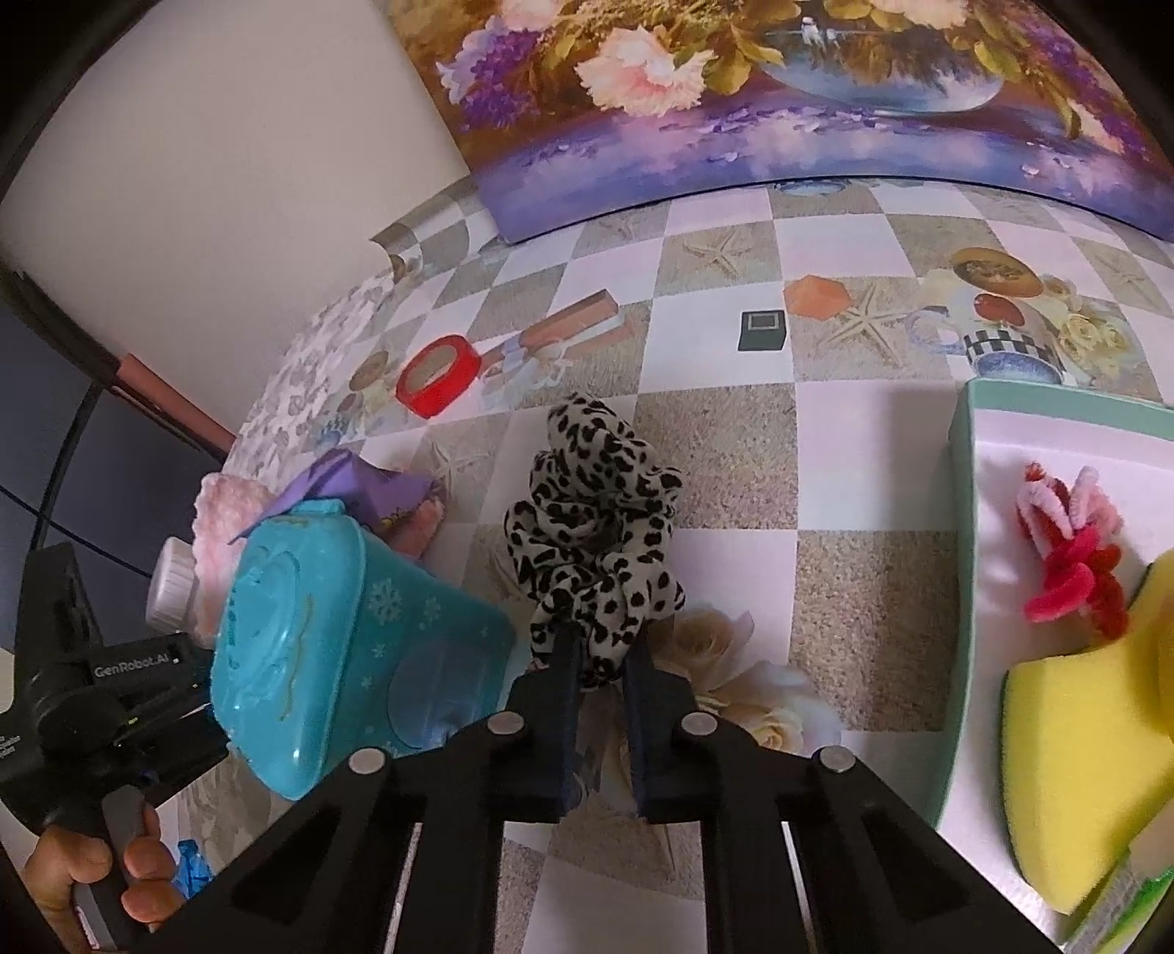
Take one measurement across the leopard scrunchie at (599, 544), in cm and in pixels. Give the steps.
True size: about 8.3 cm
Edge pixels: (588, 395), (599, 688)
Apparent size = sqrt((599 - 588)^2 + (688 - 395)^2) = 293 px
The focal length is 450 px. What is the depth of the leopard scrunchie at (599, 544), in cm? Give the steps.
Depth = focal length * true size / apparent size = 450 * 8.3 / 293 = 12.7 cm
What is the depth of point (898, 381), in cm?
13.6
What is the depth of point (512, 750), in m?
0.074
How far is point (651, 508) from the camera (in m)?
0.128
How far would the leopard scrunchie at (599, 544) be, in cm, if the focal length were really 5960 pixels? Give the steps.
Depth = focal length * true size / apparent size = 5960 * 8.3 / 293 = 168.8 cm
